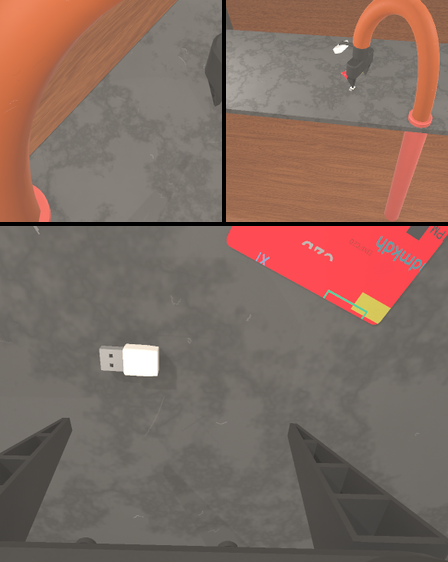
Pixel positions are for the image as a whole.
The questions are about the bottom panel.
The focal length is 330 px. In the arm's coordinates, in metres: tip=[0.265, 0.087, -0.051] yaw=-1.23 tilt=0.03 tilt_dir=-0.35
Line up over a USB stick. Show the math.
USB stick: pixel (130, 359)
Spot straight below the gripper: (183, 389)
Gap right in the image: about -0.026 m
Gap up in the image: about 0.021 m
Image right, in the arm's axes = (cos(yaw), sin(yaw)) = (cos(-1.23), sin(-1.23)) = (0.334, -0.942)
Image up, in the arm's axes = (-sin(yaw), cos(yaw)) = (0.942, 0.334)
Move = gap right * image right + gap up * image up = -0.026 * (0.334, -0.942) + 0.021 * (0.942, 0.334) = (0.011, 0.032) m
Goal = tip + move = (0.265, 0.087) + (0.011, 0.032) = (0.276, 0.119) m
Distance to move = sqrt(0.011^2 + 0.032^2) = 0.034 m
Lined up before moving (within 0.02 m)? 0.034 >= 0.02, so no
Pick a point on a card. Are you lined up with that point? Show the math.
Card: pixel (344, 247)
Spot straight below the gripper: (183, 389)
Gap right in the image: about 0.072 m
Gap up in the image: about 0.073 m
Image right, in the arm's axes = (cos(yaw), sin(yaw)) = (cos(-1.23), sin(-1.23)) = (0.334, -0.942)
Image up, in the arm's axes = (-sin(yaw), cos(yaw)) = (0.942, 0.334)
Move = gap right * image right + gap up * image up = 0.072 * (0.334, -0.942) + 0.073 * (0.942, 0.334) = (0.093, -0.043) m
Goal = tip + move = (0.265, 0.087) + (0.093, -0.043) = (0.358, 0.044) m
Distance to move = sqrt(0.093^2 + (-0.043)^2) = 0.102 m
Lined up (within 0.02 m)? 0.102 >= 0.02, so no
